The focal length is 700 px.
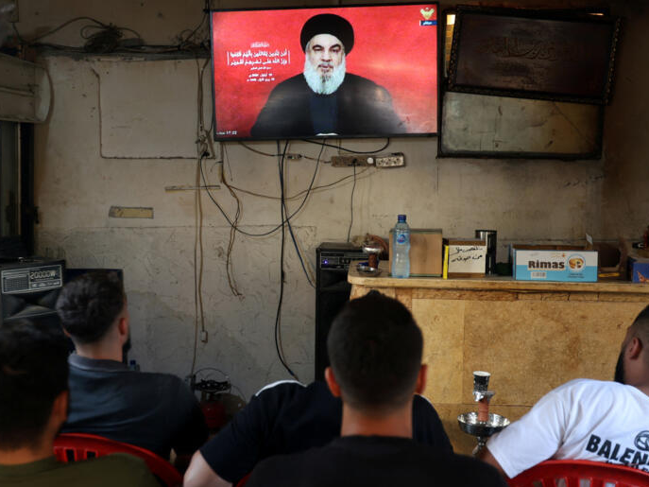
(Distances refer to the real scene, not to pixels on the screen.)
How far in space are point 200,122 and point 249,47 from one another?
25.4 inches

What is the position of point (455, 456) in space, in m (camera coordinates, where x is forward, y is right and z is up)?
(1.18, 0.22, -0.35)

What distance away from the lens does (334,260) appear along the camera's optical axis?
15.0 ft

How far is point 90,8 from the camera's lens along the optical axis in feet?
16.0

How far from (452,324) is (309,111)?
1.93 metres

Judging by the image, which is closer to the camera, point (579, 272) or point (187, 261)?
point (579, 272)

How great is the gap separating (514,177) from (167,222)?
2.46 metres

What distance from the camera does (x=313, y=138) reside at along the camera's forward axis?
4843mm

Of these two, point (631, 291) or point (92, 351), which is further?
point (631, 291)

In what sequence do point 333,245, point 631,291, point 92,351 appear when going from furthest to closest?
point 333,245 > point 631,291 > point 92,351

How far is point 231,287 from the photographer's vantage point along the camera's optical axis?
5.03 metres

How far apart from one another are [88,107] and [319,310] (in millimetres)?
2196

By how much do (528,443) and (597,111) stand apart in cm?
361

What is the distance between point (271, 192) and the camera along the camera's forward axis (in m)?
4.98

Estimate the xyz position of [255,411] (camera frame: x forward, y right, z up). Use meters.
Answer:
(1.65, -0.16, -0.40)

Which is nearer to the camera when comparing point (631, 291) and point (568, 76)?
point (631, 291)

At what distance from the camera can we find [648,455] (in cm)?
183

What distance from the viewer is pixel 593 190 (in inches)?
195

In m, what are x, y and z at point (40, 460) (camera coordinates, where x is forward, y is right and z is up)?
(1.30, -0.54, -0.41)

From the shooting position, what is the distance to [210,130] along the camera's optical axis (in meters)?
4.93

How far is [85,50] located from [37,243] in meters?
1.43

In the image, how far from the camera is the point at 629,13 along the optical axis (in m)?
4.87

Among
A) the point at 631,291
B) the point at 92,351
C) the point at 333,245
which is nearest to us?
the point at 92,351
